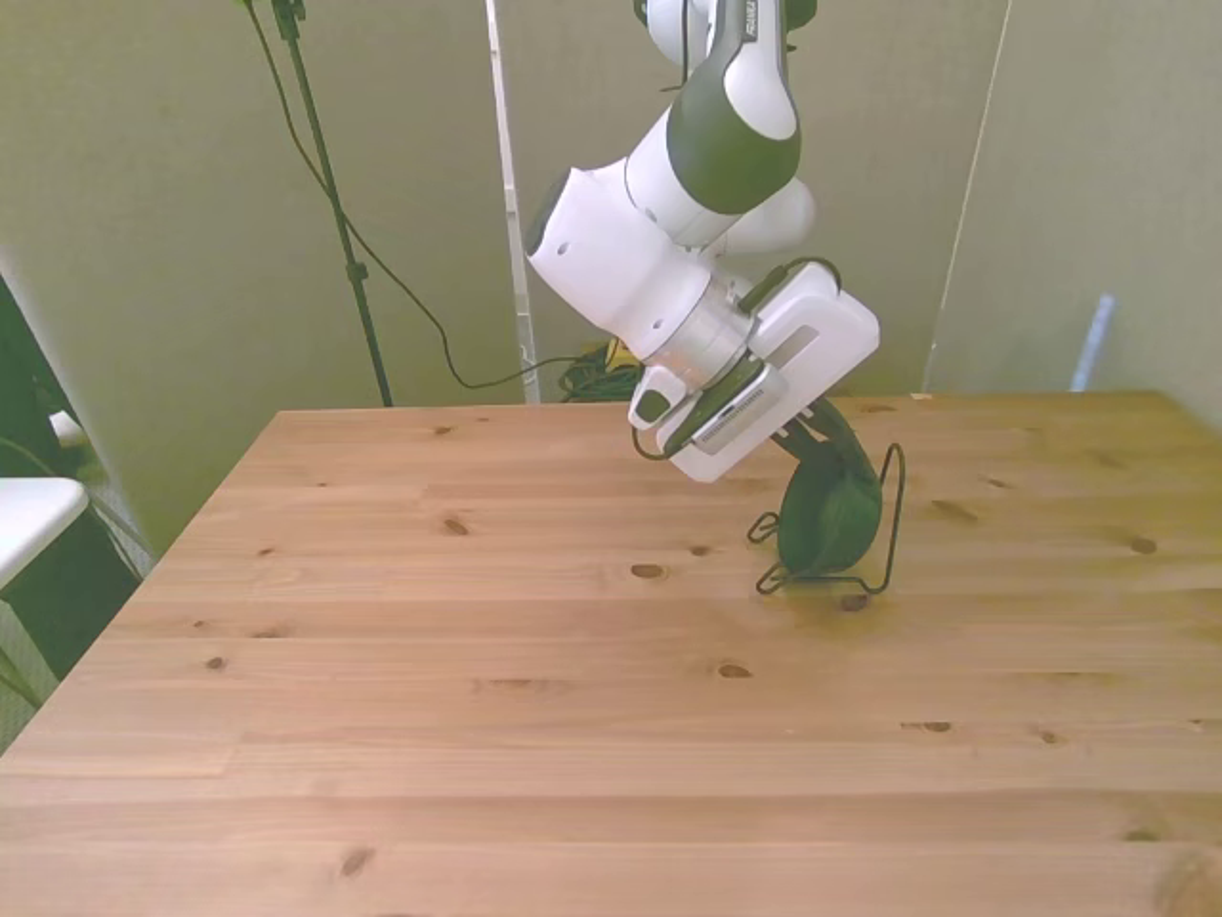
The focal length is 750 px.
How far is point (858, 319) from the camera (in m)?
0.54
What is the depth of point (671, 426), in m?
0.62
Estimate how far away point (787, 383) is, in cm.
58.3
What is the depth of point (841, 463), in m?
0.63
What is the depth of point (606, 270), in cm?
53.2
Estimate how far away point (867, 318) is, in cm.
54.8
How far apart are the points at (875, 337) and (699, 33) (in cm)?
31.6
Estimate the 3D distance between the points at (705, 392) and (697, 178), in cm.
16.3
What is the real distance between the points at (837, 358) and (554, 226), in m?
0.23
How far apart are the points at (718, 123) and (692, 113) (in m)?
0.02
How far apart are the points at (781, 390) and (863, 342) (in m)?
0.07
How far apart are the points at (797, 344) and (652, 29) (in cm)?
34.4
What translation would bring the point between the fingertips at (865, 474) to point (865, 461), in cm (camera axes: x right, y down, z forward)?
-0.5, -1.1, -1.6
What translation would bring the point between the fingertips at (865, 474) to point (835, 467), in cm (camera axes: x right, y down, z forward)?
-2.9, -0.7, -1.2
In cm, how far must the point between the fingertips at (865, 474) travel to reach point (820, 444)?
5.2
